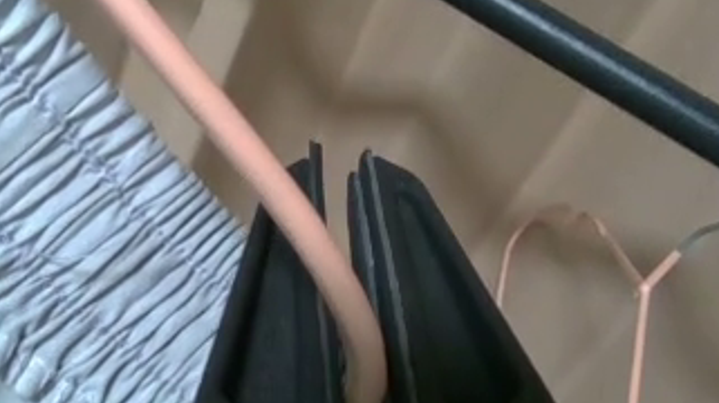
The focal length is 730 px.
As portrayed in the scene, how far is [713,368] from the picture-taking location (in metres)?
0.597

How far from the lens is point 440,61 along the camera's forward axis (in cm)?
55.8

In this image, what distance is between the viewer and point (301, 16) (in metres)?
0.577

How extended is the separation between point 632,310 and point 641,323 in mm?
13

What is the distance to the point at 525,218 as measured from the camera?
1.910ft

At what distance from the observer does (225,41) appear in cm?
61.0

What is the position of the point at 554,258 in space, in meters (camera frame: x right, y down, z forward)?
(0.151, 0.045, 0.591)

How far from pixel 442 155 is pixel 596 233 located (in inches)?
5.11

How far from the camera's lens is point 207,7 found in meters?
0.604

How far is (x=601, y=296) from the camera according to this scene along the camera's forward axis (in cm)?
60.0

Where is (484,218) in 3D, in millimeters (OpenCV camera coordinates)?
(98, 14, 595)

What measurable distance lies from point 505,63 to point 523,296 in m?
0.192

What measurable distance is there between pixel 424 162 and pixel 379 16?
0.119m

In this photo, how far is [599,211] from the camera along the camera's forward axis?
1.858 ft

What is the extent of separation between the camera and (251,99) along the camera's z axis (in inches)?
24.67

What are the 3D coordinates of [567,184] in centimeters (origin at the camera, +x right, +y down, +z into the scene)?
(15.2, -1.2, 56.1)

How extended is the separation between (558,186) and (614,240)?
6.0 cm
